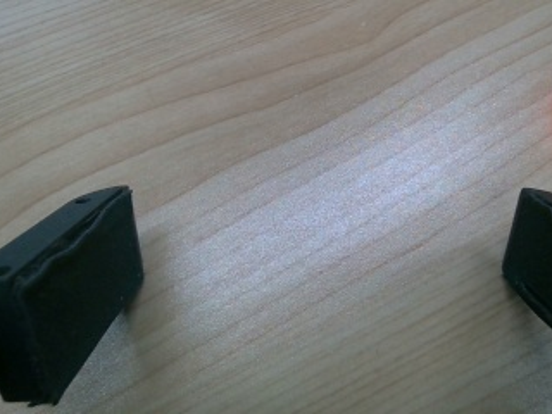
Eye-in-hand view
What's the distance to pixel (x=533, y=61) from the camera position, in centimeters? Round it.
Approximately 12cm.
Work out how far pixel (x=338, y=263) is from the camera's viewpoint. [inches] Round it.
Somewhere near 4in.
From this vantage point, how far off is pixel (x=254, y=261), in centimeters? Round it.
Depth: 10cm.
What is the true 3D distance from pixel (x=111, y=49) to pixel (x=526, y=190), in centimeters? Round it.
Just about 13cm.
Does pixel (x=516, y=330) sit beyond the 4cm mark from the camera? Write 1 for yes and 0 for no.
1
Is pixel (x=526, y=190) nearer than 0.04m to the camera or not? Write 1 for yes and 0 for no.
0
